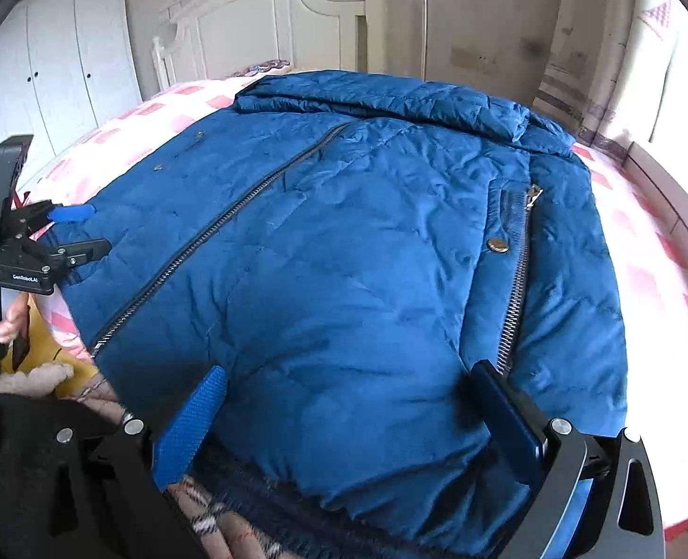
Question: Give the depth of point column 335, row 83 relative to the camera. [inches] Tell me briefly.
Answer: It's about 14.2 inches away.

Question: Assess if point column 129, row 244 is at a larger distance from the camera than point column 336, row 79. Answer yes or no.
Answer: no

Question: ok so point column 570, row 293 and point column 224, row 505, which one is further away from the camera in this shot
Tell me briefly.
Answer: That's point column 570, row 293.

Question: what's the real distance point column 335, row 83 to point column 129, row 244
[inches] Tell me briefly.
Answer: Around 13.9 inches, point to point.

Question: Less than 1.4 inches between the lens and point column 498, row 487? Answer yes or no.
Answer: no

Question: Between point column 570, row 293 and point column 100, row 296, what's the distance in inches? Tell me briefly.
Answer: 10.8 inches

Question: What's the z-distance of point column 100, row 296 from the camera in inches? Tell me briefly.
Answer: The depth is 5.4 inches.

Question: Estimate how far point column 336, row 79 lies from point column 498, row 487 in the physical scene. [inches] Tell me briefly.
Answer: Best guess: 19.1 inches.

